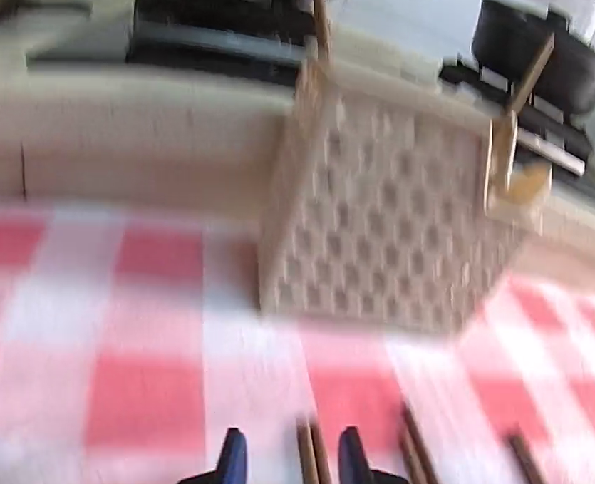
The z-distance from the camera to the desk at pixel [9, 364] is 0.178 metres.
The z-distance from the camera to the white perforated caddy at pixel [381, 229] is 0.228 metres.
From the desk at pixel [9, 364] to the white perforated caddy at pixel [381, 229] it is 0.204 metres.
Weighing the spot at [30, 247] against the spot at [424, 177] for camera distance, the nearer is the spot at [424, 177].
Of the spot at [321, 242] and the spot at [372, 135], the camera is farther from the spot at [321, 242].
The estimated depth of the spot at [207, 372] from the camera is 0.212 metres.
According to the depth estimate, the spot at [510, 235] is 0.234 metres from the camera.
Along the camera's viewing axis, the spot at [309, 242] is 0.230 metres out.
